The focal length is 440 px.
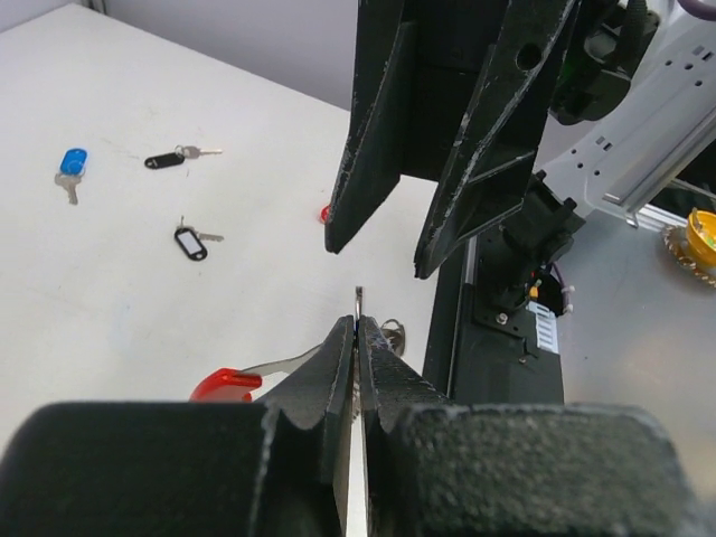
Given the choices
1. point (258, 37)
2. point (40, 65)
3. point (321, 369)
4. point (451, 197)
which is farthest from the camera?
point (258, 37)

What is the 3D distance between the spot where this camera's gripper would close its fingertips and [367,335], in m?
0.027

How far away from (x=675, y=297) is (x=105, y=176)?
2.674 ft

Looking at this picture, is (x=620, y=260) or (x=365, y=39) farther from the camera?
(x=620, y=260)

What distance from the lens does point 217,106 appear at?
0.656 metres

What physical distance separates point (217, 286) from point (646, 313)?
23.06 inches

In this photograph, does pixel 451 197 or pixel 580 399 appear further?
pixel 580 399

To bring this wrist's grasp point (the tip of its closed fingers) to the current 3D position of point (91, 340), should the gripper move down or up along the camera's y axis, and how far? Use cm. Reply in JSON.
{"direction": "down", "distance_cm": 4.2}

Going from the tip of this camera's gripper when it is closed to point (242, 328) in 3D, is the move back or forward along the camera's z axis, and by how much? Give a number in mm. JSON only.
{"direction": "forward", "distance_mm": 292}

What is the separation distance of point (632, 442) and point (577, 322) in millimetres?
607

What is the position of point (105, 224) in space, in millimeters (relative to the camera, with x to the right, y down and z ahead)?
(-277, -55, 473)

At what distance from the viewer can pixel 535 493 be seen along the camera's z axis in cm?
3.0

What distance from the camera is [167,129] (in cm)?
59.4

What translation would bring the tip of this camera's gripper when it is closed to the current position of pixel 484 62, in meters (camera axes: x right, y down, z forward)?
(0.045, -0.091, 0.002)

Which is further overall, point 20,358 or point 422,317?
point 422,317

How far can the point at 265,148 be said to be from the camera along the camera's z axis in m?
0.625

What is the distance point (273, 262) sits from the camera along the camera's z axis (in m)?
0.504

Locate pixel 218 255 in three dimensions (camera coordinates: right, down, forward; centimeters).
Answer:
(-15.8, -2.2, 48.8)

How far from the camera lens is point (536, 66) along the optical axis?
145 millimetres

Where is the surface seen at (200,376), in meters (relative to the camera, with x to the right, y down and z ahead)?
(-0.146, 0.092, 0.399)

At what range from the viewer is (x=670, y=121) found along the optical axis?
419 mm

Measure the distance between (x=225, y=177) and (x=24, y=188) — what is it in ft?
0.709

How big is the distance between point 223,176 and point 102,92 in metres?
0.225

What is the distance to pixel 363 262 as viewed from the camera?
1.771 ft

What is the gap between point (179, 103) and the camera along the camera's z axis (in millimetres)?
635

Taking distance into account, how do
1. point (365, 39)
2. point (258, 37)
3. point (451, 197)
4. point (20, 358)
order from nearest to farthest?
point (451, 197)
point (365, 39)
point (20, 358)
point (258, 37)

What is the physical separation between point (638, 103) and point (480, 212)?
1.172 feet
